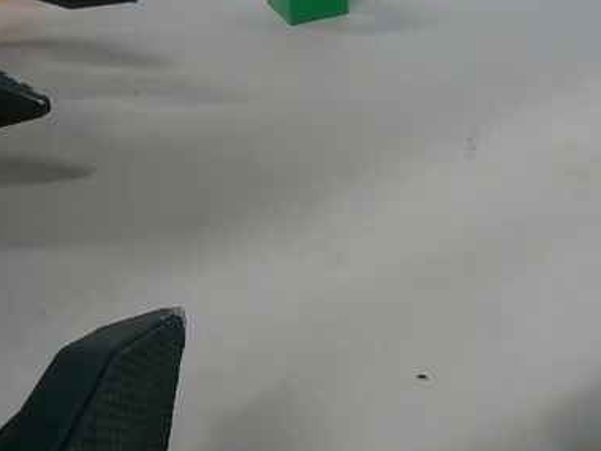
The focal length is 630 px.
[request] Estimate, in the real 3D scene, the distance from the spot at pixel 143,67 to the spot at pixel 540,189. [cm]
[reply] 16.9
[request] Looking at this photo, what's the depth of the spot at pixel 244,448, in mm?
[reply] 130
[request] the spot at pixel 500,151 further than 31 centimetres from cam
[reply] No
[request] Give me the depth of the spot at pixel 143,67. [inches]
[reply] 10.6
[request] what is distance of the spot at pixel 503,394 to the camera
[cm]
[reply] 13.6
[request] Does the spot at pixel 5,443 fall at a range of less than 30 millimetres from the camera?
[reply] No
